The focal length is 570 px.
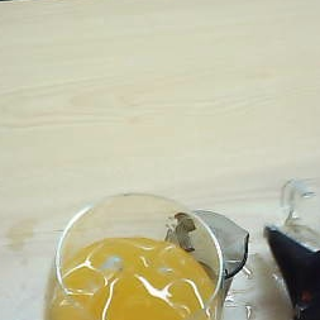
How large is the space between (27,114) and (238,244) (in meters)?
0.26

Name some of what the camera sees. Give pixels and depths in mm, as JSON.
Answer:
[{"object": "goblet", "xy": [134, 300], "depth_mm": 240}, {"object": "cup", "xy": [314, 209], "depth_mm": 509}]

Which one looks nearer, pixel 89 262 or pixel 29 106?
pixel 89 262

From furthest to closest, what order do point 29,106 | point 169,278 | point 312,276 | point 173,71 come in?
point 173,71 > point 29,106 > point 312,276 > point 169,278

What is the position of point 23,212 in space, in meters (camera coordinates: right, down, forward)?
(-0.114, 0.043, 0.476)

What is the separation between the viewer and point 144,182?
20.12 inches

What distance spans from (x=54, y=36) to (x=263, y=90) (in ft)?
0.79

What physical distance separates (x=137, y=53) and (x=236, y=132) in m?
0.15

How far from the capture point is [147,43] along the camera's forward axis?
65.3 cm

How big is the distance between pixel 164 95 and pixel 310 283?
10.62 inches

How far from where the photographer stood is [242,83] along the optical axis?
0.62m

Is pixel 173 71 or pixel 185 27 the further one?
pixel 185 27

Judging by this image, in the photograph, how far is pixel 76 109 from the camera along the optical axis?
22.37 inches

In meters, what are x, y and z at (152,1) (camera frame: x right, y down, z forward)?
(-0.010, -0.196, 0.714)

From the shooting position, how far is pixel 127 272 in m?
0.25

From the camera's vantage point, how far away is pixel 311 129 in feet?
1.91

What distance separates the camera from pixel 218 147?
0.55 m

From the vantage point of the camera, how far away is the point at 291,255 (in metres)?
0.41
